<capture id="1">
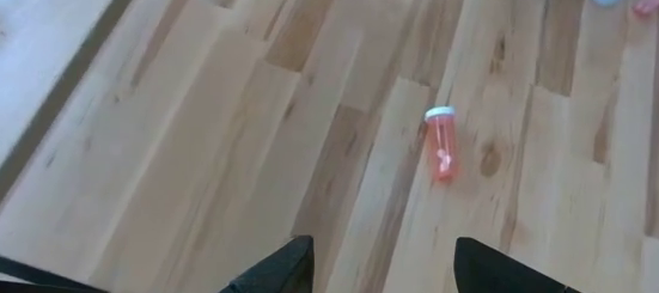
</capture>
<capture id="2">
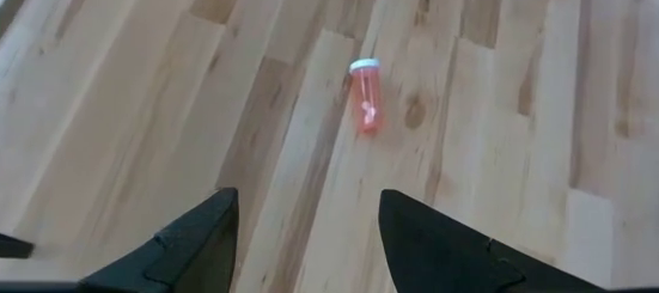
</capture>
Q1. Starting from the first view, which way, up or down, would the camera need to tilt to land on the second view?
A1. down

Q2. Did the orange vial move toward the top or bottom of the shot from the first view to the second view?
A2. top

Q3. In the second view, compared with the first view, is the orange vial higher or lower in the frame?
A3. higher

